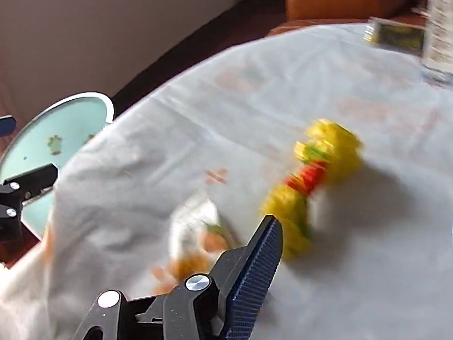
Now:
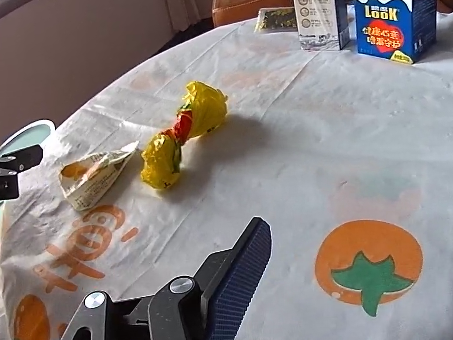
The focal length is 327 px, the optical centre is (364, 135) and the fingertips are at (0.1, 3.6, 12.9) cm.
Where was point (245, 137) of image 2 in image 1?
[382, 198]
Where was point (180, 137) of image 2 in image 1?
[310, 191]
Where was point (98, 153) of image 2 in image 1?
[187, 181]
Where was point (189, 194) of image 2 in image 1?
[322, 267]
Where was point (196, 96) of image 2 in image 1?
[334, 144]
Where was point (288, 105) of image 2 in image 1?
[427, 162]
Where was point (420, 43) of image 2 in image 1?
out of view
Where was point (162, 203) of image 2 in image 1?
[287, 274]
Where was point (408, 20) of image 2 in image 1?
out of view
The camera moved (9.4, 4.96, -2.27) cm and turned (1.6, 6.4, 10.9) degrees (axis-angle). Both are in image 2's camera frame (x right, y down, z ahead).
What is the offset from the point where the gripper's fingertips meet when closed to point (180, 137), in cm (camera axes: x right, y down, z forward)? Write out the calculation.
Match in image 1: (310, 191)
Lens distortion: too large to triangulate
Depth ≈ 22.7 cm
Right of the camera ≈ -14.5 cm
Down from the camera ≈ 0.1 cm
Offset = (right, down, depth) - fingertips = (-14.5, 0.1, 22.7) - (0.1, 3.6, 12.9) = (-14.6, -3.5, 9.8) cm
Would closing now pinch that exact spot? no
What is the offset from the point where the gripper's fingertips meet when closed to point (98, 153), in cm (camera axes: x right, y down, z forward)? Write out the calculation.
Match in image 1: (187, 181)
Lens distortion: large, but it mostly cancels out here
Corrected for the turn = (187, 181) rotated by (-1.6, -6.4, -10.9) degrees = (150, 233)
Disparity in y = 233 - 153 = 80 px
Pixels from centre = 233 - 135 = 98 px
Depth = (focal length * move down - pixels from centre * move ahead) / disparity = (327 * 4.96 - 98 * (-2.27)) / 80 = (1621.92 - (-222.46)) / 80 = 1844.38 / 80 = 23.1 cm
Right of the camera ≈ -25.1 cm
Down from the camera ≈ 1.7 cm
Offset = (right, down, depth) - fingertips = (-25.1, 1.7, 23.1) - (0.1, 3.6, 12.9) = (-25.2, -1.9, 10.2) cm
Would closing now pinch that exact spot? no
